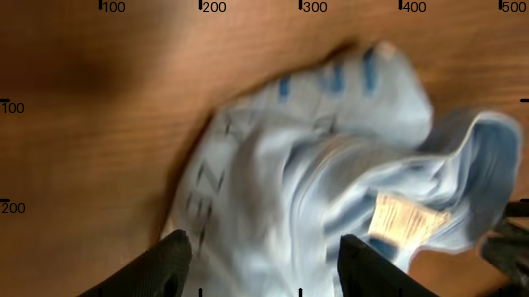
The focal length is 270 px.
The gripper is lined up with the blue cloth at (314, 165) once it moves 3 cm right and 0 cm up.
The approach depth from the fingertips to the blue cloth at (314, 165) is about 6 cm.
